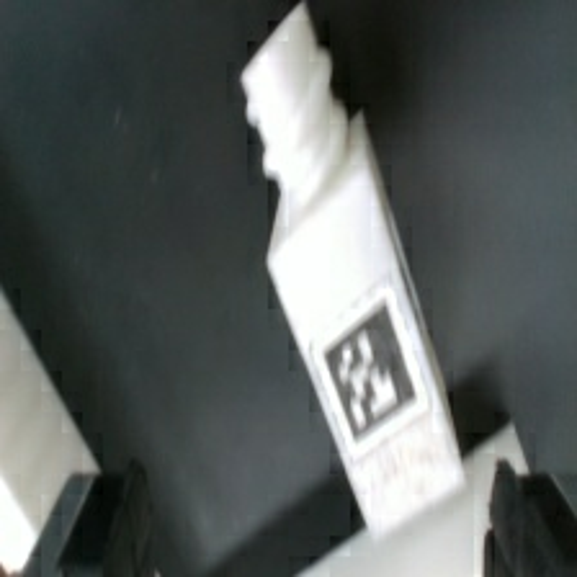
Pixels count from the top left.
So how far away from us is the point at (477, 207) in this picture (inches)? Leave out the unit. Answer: 5
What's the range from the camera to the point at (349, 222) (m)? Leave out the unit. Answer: 0.10
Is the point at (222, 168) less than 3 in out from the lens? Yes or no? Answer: No.
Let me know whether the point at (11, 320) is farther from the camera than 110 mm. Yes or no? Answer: Yes.
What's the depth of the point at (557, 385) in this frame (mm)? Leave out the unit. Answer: 142
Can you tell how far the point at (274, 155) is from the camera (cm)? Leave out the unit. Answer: 11
